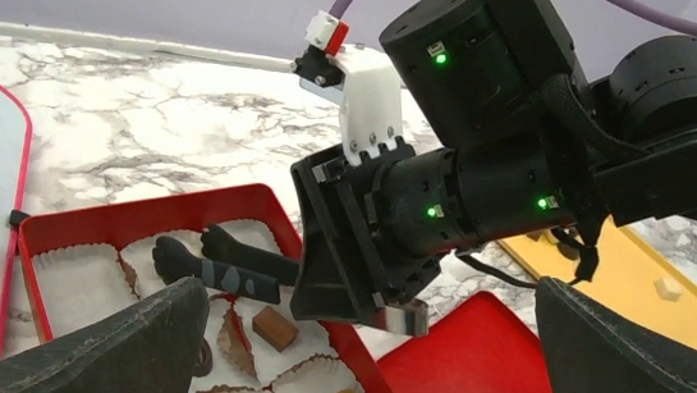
**Would a rightward motion of the gripper carry it toward the red box at column 114, row 224?**
No.

**Would the fingertips go beyond being level with the red box at column 114, row 224 if the gripper moved 50 centimeters the way it points?**
Yes.

